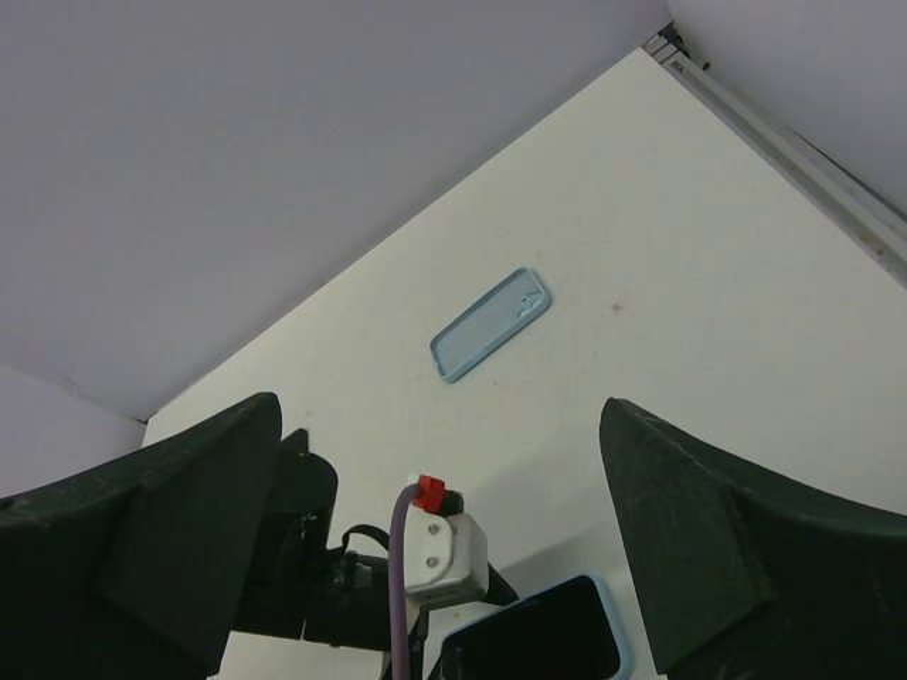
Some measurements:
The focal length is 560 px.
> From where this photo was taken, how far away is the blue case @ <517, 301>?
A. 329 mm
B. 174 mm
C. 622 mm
C. 622 mm
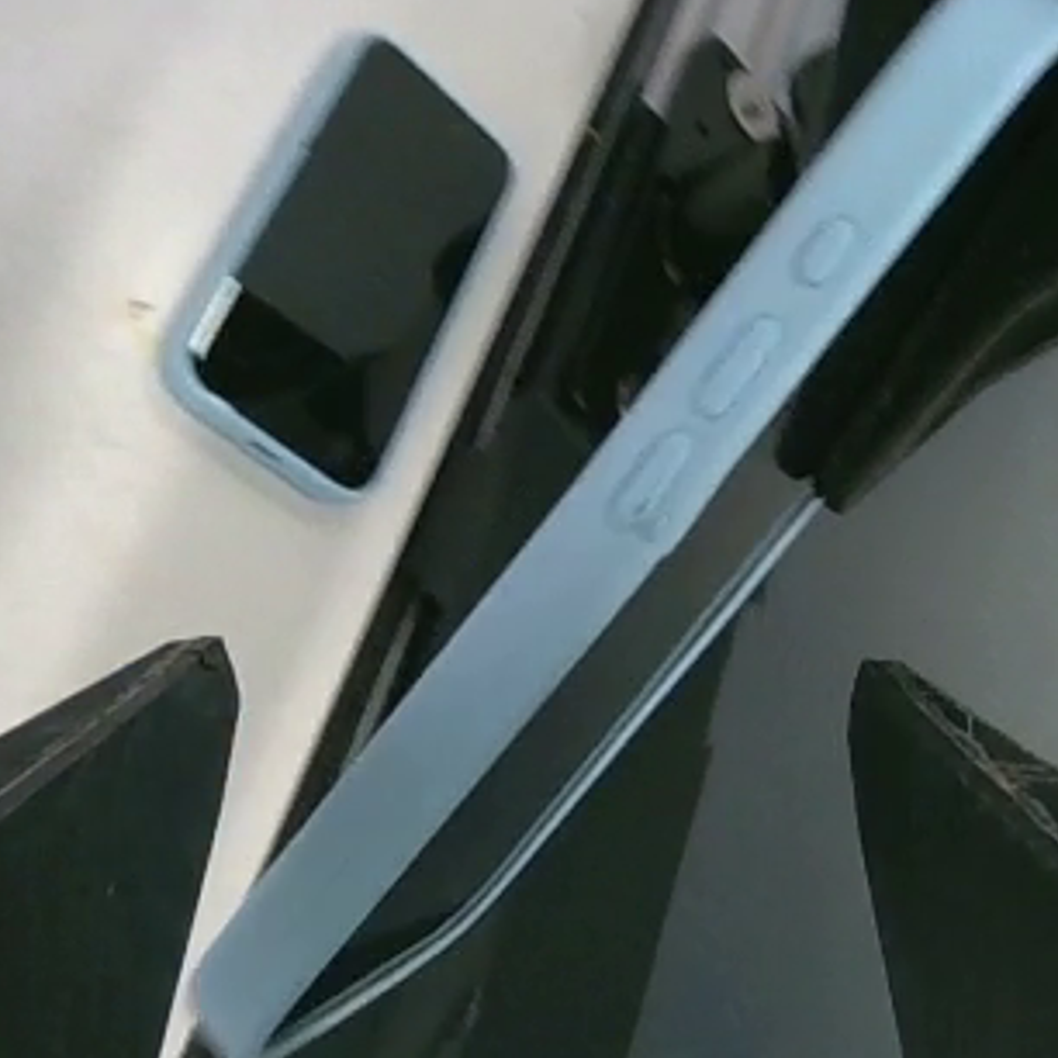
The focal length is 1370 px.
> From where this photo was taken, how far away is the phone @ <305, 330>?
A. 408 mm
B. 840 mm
A. 408 mm
